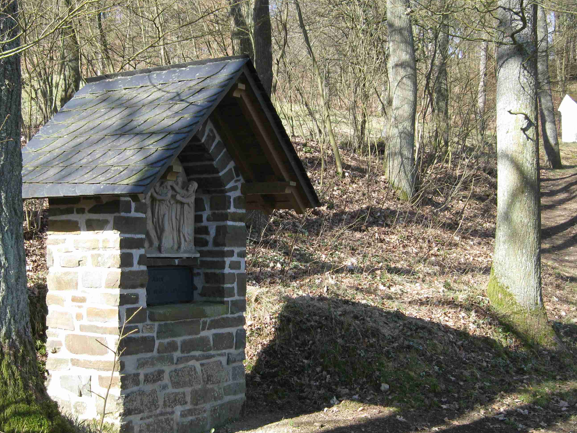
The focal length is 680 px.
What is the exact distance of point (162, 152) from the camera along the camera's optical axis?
5666 mm

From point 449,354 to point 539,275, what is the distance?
7.60 ft

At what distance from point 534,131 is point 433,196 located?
273 inches

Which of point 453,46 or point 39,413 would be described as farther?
point 453,46

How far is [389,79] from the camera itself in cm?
1658

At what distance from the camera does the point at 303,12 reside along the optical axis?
19.3 metres

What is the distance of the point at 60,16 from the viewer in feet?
21.2

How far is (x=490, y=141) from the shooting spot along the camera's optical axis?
22.0 meters

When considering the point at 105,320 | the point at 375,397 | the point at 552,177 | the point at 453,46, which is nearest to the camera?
the point at 105,320

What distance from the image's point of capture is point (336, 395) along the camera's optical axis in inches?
321

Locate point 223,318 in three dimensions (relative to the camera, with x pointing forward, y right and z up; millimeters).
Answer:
(6955, -668, -1046)

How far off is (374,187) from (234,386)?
9854 millimetres

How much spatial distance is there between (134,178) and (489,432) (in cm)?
482

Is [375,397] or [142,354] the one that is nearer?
[142,354]

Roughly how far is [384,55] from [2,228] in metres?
14.0

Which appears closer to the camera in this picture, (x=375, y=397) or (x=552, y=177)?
(x=375, y=397)

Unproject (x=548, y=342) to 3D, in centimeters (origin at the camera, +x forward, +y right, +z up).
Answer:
(1029, 386, -187)

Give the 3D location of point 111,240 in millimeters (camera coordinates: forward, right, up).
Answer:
(5946, -1567, -216)

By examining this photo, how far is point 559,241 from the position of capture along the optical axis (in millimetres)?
18882

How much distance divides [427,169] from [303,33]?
215 inches

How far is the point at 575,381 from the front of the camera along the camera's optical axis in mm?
9543

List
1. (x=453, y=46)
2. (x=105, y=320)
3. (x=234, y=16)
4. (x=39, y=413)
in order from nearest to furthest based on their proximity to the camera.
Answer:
(x=39, y=413)
(x=105, y=320)
(x=234, y=16)
(x=453, y=46)

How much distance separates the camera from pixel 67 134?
22.0ft
